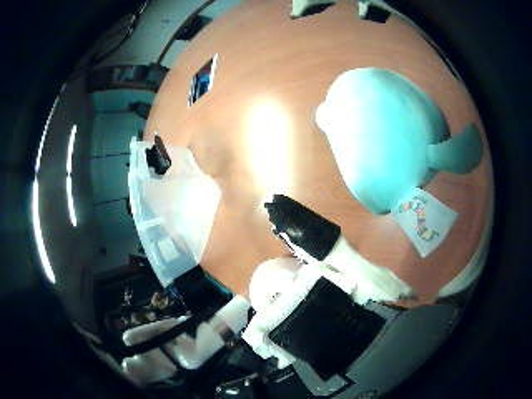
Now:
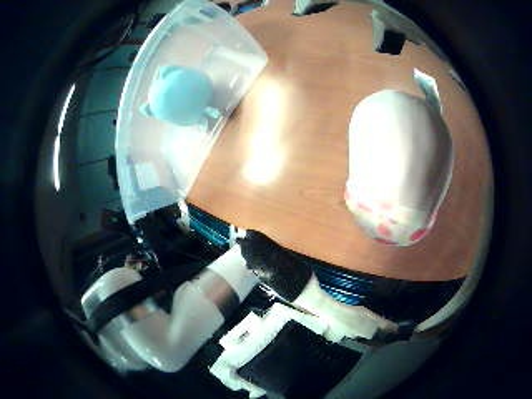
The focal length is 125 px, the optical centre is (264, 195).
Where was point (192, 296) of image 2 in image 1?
[206, 330]
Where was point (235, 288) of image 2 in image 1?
[231, 326]
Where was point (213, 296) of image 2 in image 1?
[218, 330]
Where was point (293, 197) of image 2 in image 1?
hidden
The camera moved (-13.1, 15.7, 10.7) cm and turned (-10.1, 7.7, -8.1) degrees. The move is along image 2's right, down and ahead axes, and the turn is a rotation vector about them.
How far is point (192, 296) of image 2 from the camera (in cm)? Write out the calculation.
In image 1: (206, 330)
Lens distortion: too large to triangulate
Depth ~ 13.9 cm
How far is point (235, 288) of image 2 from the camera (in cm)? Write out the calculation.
In image 1: (231, 326)
Lens distortion: too large to triangulate
Depth ~ 17.8 cm
